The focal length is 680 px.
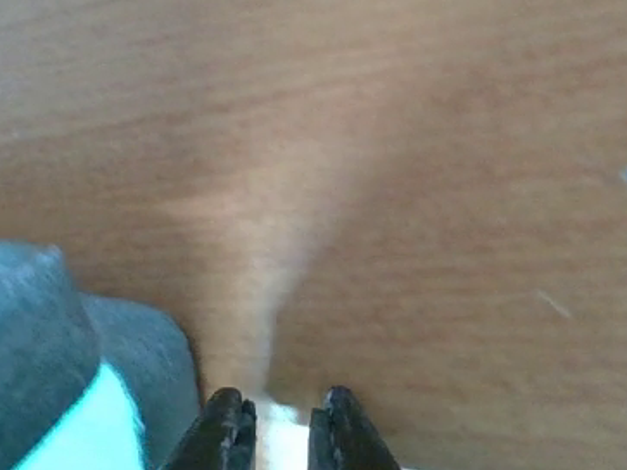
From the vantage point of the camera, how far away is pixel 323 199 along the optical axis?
88mm

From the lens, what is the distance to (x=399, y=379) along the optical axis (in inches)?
3.65

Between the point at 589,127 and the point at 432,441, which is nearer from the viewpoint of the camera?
the point at 589,127

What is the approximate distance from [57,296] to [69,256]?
0.04 meters

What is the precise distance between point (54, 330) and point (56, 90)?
44 millimetres

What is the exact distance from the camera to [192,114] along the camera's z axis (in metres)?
0.09

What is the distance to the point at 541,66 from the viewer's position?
0.236 feet

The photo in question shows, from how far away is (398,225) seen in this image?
0.279ft

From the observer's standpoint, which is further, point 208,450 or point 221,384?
point 221,384

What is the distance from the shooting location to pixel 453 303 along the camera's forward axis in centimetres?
8.6

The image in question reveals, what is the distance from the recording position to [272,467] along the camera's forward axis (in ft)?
0.35

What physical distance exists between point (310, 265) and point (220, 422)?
0.93 inches

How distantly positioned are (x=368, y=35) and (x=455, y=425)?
0.05 m

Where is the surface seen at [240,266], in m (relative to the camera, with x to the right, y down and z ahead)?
(-0.010, 0.004, 0.097)

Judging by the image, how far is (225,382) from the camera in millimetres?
106

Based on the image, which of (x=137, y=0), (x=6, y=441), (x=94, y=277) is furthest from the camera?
(x=94, y=277)

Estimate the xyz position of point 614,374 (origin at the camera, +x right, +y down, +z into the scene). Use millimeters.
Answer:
(34, 16, 81)

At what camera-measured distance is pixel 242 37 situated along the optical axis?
0.08m

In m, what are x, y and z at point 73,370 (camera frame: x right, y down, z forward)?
(-0.027, 0.015, 0.076)

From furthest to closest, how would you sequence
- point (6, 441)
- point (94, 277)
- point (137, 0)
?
point (94, 277) → point (137, 0) → point (6, 441)

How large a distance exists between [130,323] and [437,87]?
5.4 cm
